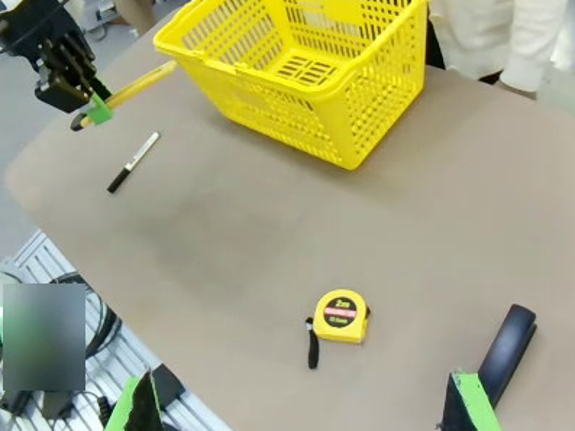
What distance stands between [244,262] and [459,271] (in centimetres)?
27.9

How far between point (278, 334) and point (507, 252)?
288 mm

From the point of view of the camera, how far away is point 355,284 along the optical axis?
623 mm

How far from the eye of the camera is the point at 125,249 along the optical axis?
0.781m

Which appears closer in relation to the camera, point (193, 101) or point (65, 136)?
point (193, 101)

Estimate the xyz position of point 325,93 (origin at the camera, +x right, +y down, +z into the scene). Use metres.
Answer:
(0.040, -0.131, 0.551)

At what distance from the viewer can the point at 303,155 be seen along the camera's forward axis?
771 millimetres

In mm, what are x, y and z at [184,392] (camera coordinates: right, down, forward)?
(-159, 273, 768)

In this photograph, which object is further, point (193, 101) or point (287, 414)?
point (193, 101)

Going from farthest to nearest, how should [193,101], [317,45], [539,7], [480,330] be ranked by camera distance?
[193,101]
[317,45]
[539,7]
[480,330]

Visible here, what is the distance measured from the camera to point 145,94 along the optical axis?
1008 millimetres

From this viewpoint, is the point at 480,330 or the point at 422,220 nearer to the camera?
the point at 480,330

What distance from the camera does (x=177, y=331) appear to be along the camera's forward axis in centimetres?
66.5

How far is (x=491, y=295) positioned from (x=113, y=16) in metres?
3.321

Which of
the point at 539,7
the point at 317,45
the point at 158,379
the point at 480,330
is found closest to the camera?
the point at 480,330

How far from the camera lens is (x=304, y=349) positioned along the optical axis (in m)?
0.595

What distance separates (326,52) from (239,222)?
1.129 ft

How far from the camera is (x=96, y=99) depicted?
0.526 m

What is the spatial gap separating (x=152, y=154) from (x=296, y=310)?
421mm

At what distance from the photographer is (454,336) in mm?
545

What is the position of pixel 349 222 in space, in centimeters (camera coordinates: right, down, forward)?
(8.0, 0.8, 67.6)

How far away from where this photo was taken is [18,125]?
116.18 inches

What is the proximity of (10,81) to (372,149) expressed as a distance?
3505mm
